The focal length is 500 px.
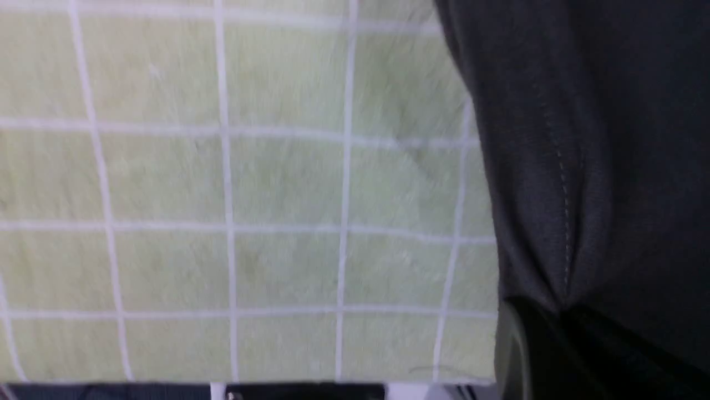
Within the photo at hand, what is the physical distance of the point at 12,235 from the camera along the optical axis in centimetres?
21.5

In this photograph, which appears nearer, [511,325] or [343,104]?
[511,325]

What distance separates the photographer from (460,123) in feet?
0.680

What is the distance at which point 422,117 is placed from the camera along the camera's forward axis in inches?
8.09

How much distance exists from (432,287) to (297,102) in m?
0.105

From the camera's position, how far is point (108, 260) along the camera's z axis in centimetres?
22.1

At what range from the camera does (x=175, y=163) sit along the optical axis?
0.678ft

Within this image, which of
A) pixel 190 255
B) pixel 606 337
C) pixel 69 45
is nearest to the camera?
pixel 606 337

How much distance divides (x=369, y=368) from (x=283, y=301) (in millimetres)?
57

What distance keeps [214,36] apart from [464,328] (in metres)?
0.171

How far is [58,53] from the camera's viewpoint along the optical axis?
18.8cm

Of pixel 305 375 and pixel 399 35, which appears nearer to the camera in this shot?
pixel 399 35

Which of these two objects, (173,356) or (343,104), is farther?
(173,356)

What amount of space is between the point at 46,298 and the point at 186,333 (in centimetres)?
6.3

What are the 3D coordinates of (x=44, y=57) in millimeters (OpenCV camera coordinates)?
(-117, -56, 189)

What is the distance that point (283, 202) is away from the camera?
0.216 metres

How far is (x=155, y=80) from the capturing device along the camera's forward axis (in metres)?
0.193

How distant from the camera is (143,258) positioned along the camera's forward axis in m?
0.222

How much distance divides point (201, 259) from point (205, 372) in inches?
2.43

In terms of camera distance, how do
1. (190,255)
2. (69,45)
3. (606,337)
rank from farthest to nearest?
(190,255) > (69,45) > (606,337)

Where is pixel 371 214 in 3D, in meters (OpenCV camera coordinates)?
(0.006, 0.004, 0.220)

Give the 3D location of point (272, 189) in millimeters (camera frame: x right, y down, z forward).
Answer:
(-36, -7, 213)

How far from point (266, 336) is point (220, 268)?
41 millimetres
